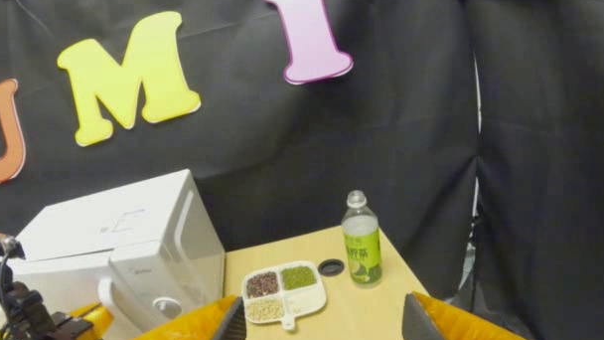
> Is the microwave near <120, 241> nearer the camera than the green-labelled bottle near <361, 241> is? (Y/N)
Y.
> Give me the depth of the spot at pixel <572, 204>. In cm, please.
53.9 cm.
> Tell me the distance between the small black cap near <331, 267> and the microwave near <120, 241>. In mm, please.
407 mm.
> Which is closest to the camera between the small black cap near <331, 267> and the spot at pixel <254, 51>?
The small black cap near <331, 267>.
